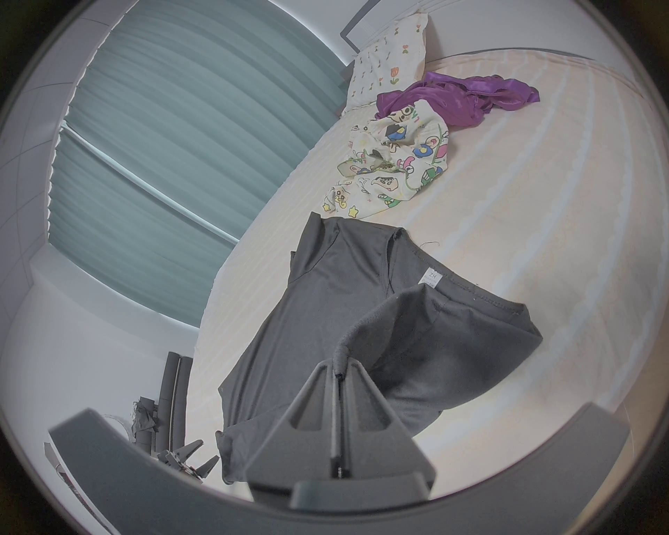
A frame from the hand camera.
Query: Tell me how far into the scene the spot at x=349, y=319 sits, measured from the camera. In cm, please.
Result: 24.0 cm
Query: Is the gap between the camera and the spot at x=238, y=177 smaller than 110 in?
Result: Yes
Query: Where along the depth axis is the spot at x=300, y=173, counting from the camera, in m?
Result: 0.899 m
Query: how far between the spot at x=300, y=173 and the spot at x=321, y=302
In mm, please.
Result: 844 mm
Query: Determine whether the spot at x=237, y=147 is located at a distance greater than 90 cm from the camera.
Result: Yes
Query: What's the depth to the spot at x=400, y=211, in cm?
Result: 26.8 cm
